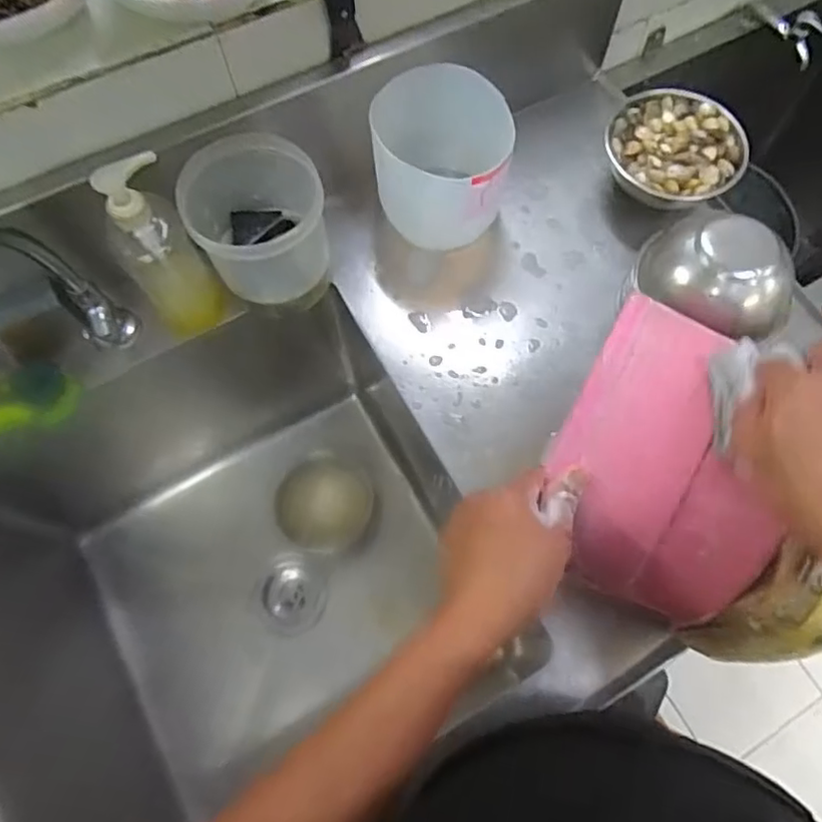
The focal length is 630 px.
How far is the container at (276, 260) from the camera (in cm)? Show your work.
Endpoints: (252, 132), (253, 304)
Real size: about 18.9 cm
Apparent size = sqrt((253 - 252)^2 + (304 - 132)^2) = 172 px
Distance = focal length * real size / apparent size = 630 * 18.9 / 172 = 69.2 cm
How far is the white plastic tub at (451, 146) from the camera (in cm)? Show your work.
Endpoints: (441, 62), (441, 251)
Real size: about 22.4 cm
Apparent size = 251 - 62 = 189 px
Distance = focal length * real size / apparent size = 630 * 22.4 / 189 = 74.7 cm
